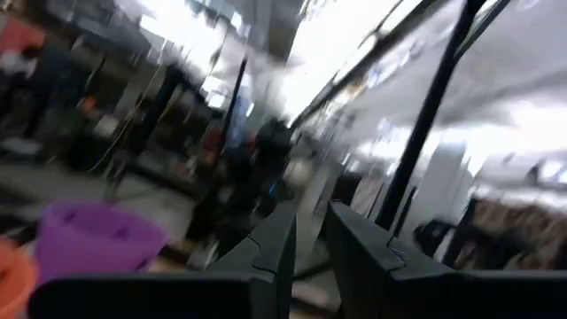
(1) To point the jaws dead-on at the purple bucket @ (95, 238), how much should they move horizontally and vertically in the gripper's frame in cm?
Solution: left by 26.6 / down by 17.0
(2) how much further does the gripper need to advance to be level with the purple bucket
Report lengths in cm.
Solution: 22.4
